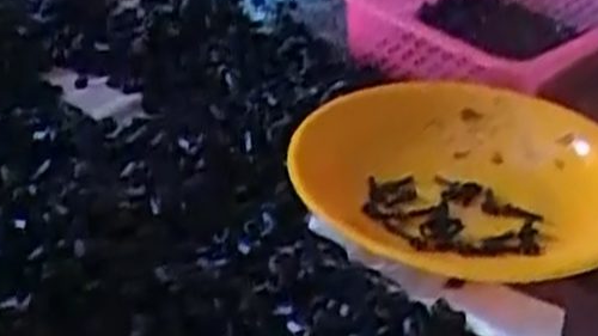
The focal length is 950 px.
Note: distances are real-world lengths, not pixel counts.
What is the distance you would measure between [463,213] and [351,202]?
0.267 feet

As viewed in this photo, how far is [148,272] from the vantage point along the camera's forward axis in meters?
0.56

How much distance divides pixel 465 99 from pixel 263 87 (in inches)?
6.51

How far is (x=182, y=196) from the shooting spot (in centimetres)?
63.2

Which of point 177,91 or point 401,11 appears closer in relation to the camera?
point 177,91

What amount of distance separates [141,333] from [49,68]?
0.40m

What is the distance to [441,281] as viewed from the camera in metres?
0.62

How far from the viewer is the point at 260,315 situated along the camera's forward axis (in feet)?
1.76

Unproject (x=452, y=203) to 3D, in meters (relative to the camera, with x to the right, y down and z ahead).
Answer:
(0.111, 0.026, 0.692)

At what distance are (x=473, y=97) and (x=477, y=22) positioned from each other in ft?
0.28

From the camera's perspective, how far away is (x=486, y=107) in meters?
0.78

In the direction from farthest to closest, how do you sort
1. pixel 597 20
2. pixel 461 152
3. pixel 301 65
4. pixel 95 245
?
pixel 597 20, pixel 301 65, pixel 461 152, pixel 95 245

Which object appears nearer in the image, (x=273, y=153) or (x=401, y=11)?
(x=273, y=153)

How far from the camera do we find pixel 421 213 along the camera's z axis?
687 mm

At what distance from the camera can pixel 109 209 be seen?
0.60 m

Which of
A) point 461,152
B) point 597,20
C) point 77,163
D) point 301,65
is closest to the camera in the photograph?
point 77,163

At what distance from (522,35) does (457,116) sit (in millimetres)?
119

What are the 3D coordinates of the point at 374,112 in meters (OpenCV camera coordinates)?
(0.059, -0.043, 0.750)

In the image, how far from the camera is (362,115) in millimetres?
742

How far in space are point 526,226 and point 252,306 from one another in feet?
0.75

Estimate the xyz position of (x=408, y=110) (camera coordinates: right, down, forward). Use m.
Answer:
(0.086, -0.045, 0.758)

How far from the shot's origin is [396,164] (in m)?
0.72

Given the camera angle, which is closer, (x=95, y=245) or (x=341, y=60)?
(x=95, y=245)
